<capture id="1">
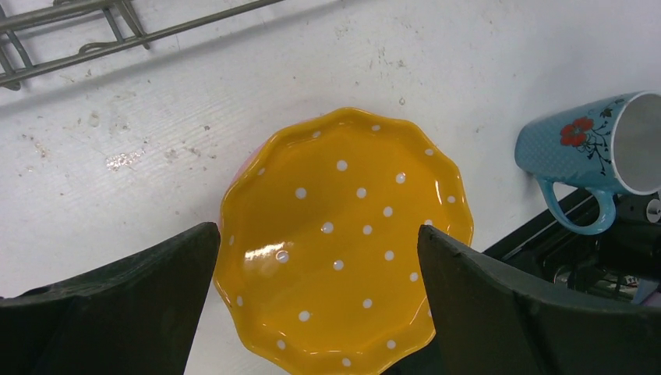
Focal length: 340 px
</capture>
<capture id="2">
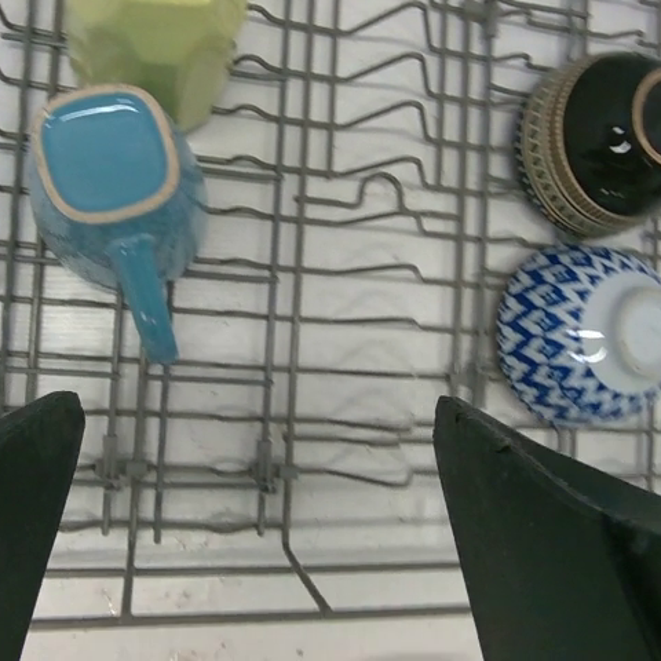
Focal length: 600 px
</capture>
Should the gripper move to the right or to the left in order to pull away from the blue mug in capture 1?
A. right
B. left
B. left
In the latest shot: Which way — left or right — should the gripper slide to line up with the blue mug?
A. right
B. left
B. left
